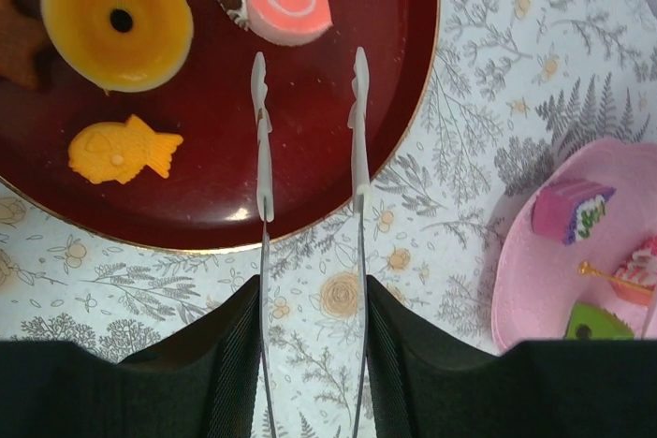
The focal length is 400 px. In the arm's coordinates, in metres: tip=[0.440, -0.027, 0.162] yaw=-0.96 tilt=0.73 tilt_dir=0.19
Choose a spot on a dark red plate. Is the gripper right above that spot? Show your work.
Dark red plate: pixel (188, 211)
Spot straight below the gripper: (247, 213)
Offset right in the image ≈ -0.039 m
Offset up in the image ≈ 0.004 m
Image right, in the arm's axes = (cos(yaw), sin(yaw)) = (cos(-0.96), sin(-0.96)) = (0.574, -0.819)
Image up, in the arm's axes = (-sin(yaw), cos(yaw)) = (0.819, 0.574)
Move = offset right × image right + offset up × image up = -0.039 × (0.574, -0.819) + 0.004 × (0.819, 0.574) = (-0.019, 0.034) m
Goal = tip + move = (0.440, -0.027) + (-0.019, 0.034) = (0.421, 0.007) m
Distance to move = √((-0.019)² + 0.034²) = 0.039 m
Lined up (within 0.02 m)? 0.039 ≥ 0.02, so no
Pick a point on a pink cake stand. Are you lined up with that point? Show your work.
Pink cake stand: pixel (541, 284)
Spot straight below the gripper: (247, 213)
Offset right in the image ≈ 0.283 m
Offset up in the image ≈ -0.086 m
Image right, in the arm's axes = (cos(yaw), sin(yaw)) = (cos(-0.96), sin(-0.96)) = (0.574, -0.819)
Image up, in the arm's axes = (-sin(yaw), cos(yaw)) = (0.819, 0.574)
Move = offset right × image right + offset up × image up = 0.283 × (0.574, -0.819) + (-0.086) × (0.819, 0.574) = (0.092, -0.281) m
Goal = tip + move = (0.440, -0.027) + (0.092, -0.281) = (0.532, -0.308) m
Distance to move = √(0.092² + (-0.281)²) = 0.296 m
Lined up (within 0.02 m)? 0.296 ≥ 0.02, so no
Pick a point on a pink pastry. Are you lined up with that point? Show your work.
Pink pastry: pixel (568, 212)
Spot straight below the gripper: (247, 213)
Offset right in the image ≈ 0.254 m
Offset up in the image ≈ -0.006 m
Image right, in the arm's axes = (cos(yaw), sin(yaw)) = (cos(-0.96), sin(-0.96)) = (0.574, -0.819)
Image up, in the arm's axes = (-sin(yaw), cos(yaw)) = (0.819, 0.574)
Move = offset right × image right + offset up × image up = 0.254 × (0.574, -0.819) + (-0.006) × (0.819, 0.574) = (0.141, -0.211) m
Goal = tip + move = (0.440, -0.027) + (0.141, -0.211) = (0.581, -0.238) m
Distance to move = √(0.141² + (-0.211)²) = 0.254 m
Lined up (within 0.02 m)? 0.254 ≥ 0.02, so no
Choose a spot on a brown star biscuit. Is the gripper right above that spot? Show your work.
Brown star biscuit: pixel (0, 37)
Spot straight below the gripper: (247, 213)
Offset right in the image ≈ -0.125 m
Offset up in the image ≈ 0.100 m
Image right, in the arm's axes = (cos(yaw), sin(yaw)) = (cos(-0.96), sin(-0.96)) = (0.574, -0.819)
Image up, in the arm's axes = (-sin(yaw), cos(yaw)) = (0.819, 0.574)
Move = offset right × image right + offset up × image up = -0.125 × (0.574, -0.819) + 0.100 × (0.819, 0.574) = (0.010, 0.160) m
Goal = tip + move = (0.440, -0.027) + (0.010, 0.160) = (0.450, 0.133) m
Distance to move = √(0.010² + 0.160²) = 0.160 m
Lined up (within 0.02 m)? 0.160 ≥ 0.02, so no
